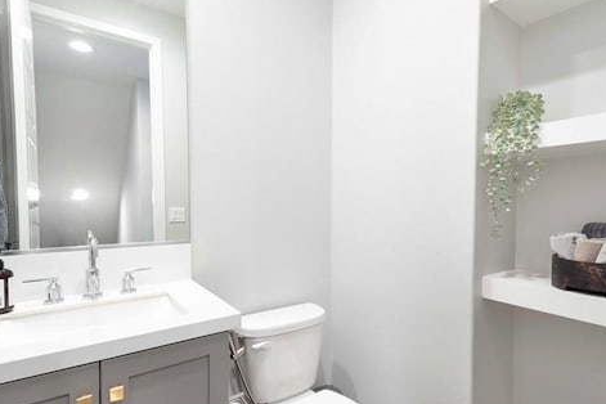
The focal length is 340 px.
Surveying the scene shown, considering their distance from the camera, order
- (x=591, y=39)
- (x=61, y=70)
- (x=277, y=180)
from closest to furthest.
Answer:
(x=591, y=39) < (x=61, y=70) < (x=277, y=180)

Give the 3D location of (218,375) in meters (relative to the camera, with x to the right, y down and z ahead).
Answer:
(-0.24, 0.51, 1.02)

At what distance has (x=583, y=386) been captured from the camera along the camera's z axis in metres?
1.08

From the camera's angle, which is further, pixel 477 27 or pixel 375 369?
pixel 375 369

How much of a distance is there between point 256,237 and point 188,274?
32 centimetres

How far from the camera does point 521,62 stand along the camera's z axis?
1296mm

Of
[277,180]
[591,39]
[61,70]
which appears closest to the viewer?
[591,39]

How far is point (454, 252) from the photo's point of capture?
3.91 ft

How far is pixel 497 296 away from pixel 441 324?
0.24 metres

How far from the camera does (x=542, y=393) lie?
3.87 feet

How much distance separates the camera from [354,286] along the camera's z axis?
1.67m

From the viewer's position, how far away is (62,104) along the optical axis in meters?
1.33

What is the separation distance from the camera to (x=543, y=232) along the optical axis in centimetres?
120

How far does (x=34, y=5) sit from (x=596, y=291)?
201 centimetres

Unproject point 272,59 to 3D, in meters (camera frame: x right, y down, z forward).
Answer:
(-0.13, -0.64, 1.63)

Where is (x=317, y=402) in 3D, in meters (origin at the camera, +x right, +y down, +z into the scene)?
(0.06, 0.81, 1.35)

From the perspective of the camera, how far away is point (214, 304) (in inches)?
44.2

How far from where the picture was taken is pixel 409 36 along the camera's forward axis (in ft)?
4.55

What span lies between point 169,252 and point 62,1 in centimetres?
94

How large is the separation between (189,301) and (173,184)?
1.64ft

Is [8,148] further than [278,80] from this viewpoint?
No

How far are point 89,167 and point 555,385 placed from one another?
6.22 ft

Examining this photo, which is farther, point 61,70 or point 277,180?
point 277,180
